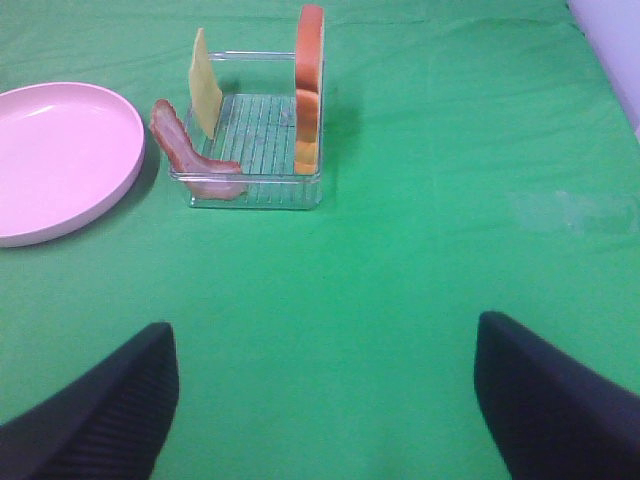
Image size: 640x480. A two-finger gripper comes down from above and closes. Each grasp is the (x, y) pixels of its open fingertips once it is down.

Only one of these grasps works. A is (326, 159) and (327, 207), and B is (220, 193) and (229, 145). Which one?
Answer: B

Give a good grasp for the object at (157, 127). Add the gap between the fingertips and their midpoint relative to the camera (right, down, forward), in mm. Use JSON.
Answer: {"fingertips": [[220, 136], [223, 194]], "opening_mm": 78, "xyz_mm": [-90, -54, 463]}

